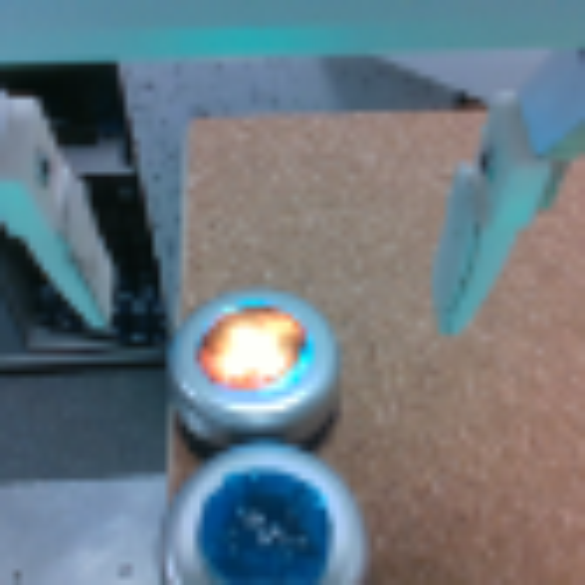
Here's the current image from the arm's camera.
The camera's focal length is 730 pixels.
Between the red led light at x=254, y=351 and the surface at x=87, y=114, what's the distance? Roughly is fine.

around 1504mm

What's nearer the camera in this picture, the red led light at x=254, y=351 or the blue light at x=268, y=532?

the blue light

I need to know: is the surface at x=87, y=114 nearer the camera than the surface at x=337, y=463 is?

no

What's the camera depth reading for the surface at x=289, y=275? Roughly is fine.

around 362mm

